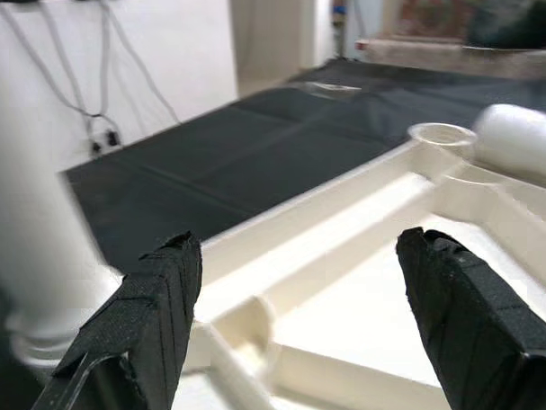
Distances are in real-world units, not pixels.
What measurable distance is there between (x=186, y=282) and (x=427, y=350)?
0.060 metres

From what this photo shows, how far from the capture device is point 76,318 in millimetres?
174

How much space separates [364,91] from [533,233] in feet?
1.373

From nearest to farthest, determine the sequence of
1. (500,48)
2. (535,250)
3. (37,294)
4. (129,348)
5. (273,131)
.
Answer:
(129,348), (37,294), (535,250), (273,131), (500,48)

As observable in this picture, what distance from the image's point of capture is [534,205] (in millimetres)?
271

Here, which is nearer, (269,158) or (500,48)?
(269,158)

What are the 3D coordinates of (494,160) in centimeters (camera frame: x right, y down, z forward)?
(19.9, -4.0, 32.7)

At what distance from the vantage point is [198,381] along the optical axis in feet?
0.563

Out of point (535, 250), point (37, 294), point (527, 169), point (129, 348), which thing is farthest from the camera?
point (527, 169)

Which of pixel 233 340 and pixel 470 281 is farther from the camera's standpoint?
pixel 233 340

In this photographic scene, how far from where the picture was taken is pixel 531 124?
0.312 metres

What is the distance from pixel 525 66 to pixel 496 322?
39.86 inches

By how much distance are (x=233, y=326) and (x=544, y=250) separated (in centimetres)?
19.8

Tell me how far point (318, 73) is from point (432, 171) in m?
0.464

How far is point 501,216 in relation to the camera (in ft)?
0.853

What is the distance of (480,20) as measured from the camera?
33.95 inches

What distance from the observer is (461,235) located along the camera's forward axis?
263 mm

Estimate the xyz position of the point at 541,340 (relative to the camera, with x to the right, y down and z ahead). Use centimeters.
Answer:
(4.4, 2.2, 6.1)

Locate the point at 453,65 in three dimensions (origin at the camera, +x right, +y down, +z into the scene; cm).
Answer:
(45.0, -34.9, 90.6)

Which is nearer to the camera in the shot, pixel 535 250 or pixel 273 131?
pixel 535 250

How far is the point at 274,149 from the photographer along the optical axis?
411 mm

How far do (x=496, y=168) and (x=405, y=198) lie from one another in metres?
0.099

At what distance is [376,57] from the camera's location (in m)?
0.992
